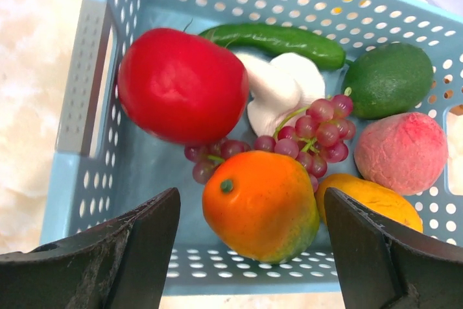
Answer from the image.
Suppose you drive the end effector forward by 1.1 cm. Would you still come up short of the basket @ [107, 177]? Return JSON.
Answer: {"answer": true}
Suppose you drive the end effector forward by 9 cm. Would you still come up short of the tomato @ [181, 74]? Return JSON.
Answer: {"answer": false}
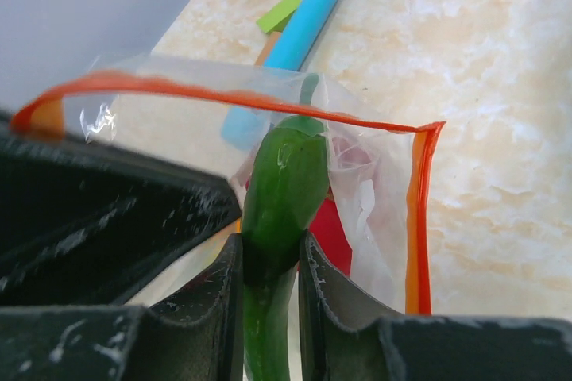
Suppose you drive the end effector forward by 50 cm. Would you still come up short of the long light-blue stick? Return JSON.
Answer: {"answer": false}
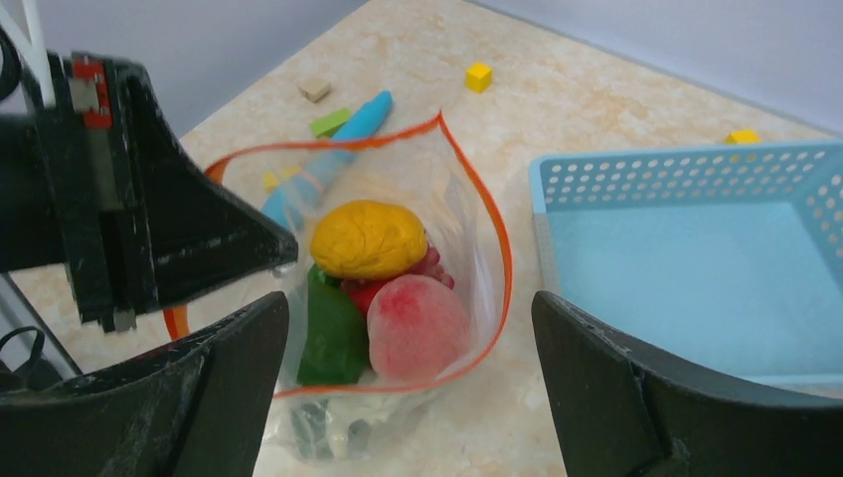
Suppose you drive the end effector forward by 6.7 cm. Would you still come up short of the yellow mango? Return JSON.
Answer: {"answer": true}
